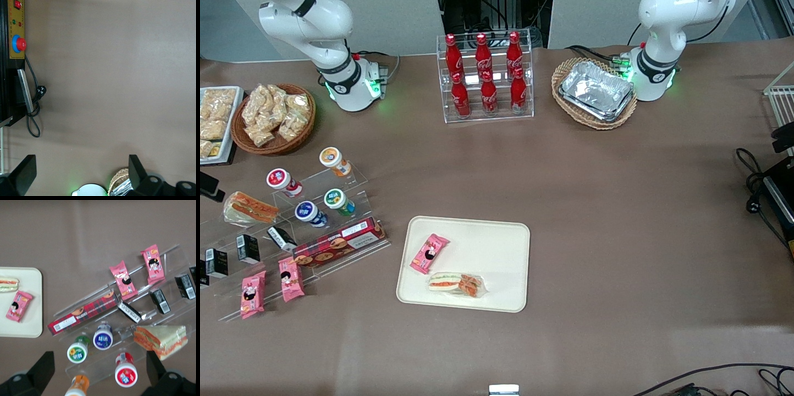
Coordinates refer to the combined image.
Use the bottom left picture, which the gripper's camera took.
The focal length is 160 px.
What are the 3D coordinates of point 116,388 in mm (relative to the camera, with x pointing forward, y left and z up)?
(620, -75, -364)

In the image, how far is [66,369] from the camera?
2.051ft

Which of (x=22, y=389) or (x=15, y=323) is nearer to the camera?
(x=22, y=389)

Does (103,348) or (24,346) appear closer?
(103,348)

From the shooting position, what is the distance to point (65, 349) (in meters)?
0.625

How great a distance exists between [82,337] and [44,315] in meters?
0.198

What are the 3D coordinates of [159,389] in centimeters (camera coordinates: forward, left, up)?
(7.5, -3.1, -4.6)

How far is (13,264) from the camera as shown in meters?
0.617

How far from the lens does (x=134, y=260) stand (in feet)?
1.864

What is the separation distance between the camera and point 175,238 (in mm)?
546

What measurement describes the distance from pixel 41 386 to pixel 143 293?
1.664ft

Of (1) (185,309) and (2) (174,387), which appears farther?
(1) (185,309)

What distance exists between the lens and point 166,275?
559 millimetres

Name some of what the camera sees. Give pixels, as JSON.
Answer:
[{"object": "acrylic display rack", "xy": [150, 322]}]

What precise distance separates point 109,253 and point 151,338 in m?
0.345

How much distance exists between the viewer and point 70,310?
601 mm

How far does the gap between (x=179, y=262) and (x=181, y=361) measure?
37.8 centimetres

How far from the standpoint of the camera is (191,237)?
21.22 inches
